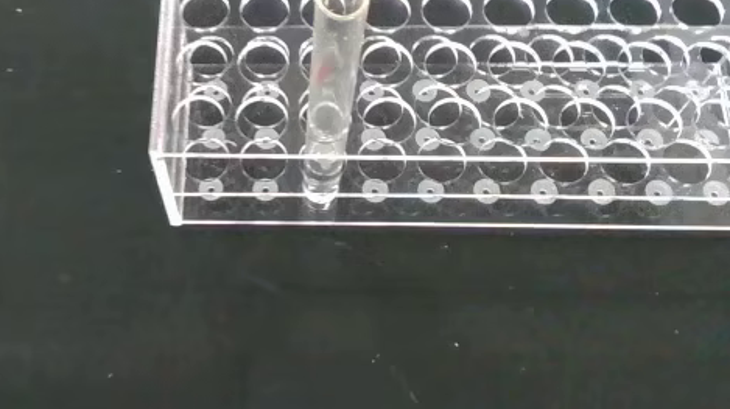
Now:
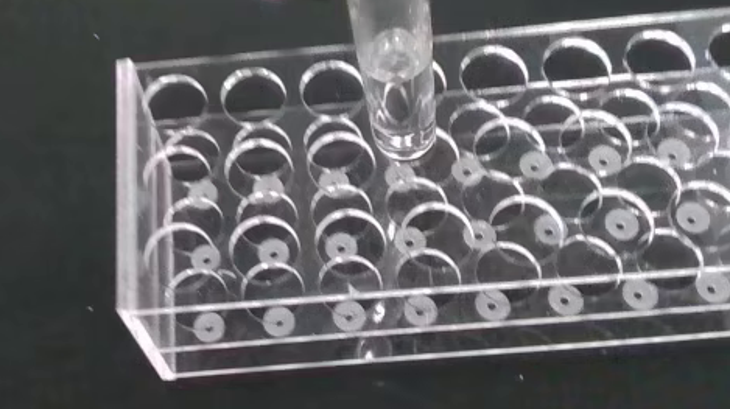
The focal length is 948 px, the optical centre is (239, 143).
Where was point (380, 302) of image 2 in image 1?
[345, 179]
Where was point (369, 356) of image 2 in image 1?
[333, 220]
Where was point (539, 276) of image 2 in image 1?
[464, 166]
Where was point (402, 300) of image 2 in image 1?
[362, 180]
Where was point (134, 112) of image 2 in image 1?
[173, 13]
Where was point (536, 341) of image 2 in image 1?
[460, 219]
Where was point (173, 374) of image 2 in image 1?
[181, 219]
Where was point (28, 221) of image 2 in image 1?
[76, 101]
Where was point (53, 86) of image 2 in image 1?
out of view
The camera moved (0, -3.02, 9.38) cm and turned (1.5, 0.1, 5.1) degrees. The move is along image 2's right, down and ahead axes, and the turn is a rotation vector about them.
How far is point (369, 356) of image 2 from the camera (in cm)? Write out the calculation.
Match in image 1: (333, 220)
Lens distortion: small
With the camera's turn undone = (333, 220) rotated by (-1.5, -0.1, -5.1) degrees = (339, 236)
Shift in y = 236 − 356 = -120 px
Pixels from centre = 236 − 143 = 93 px
Depth = (focal length × move down − pixels from centre × move ahead) ÷ shift = (948 × (-3.02) − 93 × 9.38) ÷ (-120) = (-2862.96 − 872.34) ÷ (-120) = -3735.3 ÷ (-120) = 31.1 cm
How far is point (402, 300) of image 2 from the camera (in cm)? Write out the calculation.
Match in image 1: (362, 180)
Lens distortion: small
With the camera's turn undone = (362, 180) rotated by (-1.5, -0.1, -5.1) degrees = (364, 194)
Shift in y = 194 − 300 = -106 px
Pixels from centre = 194 − 143 = 51 px
Depth = (focal length × move down − pixels from centre × move ahead) ÷ shift = (948 × (-3.02) − 51 × 9.38) ÷ (-106) = (-2862.96 − 478.38) ÷ (-106) = -3341.34 ÷ (-106) = 31.5 cm
